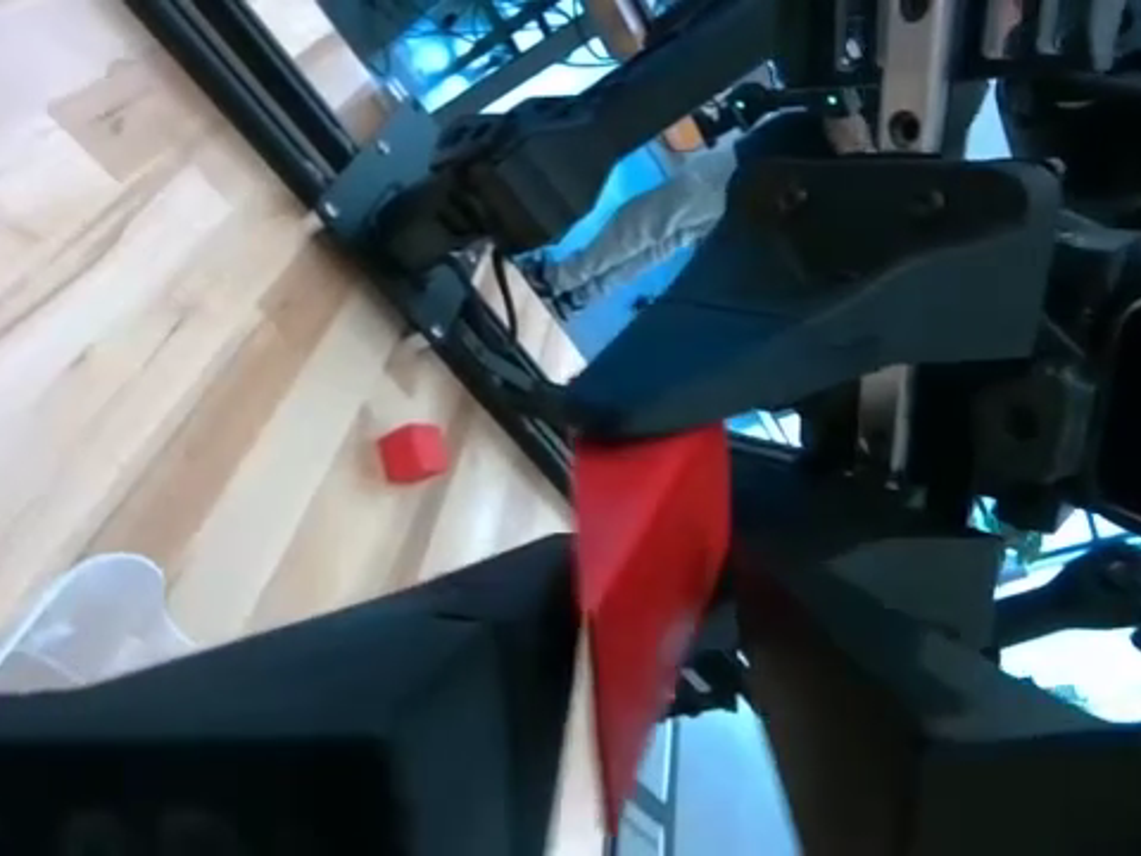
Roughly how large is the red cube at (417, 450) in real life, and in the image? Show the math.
True size ≈ 4.0 cm
Opposite edges: (381, 463), (442, 442)
Size in the image = √((442 − 381)² + (463 − 442)²) = 65 px
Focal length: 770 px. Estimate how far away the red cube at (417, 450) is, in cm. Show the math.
Distance from the camera = focal length × true size ÷ size in the image = 770 × 4.0 ÷ 65 = 47.4 cm
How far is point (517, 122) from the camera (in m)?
0.466
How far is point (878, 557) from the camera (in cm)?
13.5
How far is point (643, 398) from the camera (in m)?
0.100
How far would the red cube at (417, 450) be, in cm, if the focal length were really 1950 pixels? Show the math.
Distance from the camera = focal length × true size ÷ size in the image = 1950 × 4.0 ÷ 65 = 120.0 cm
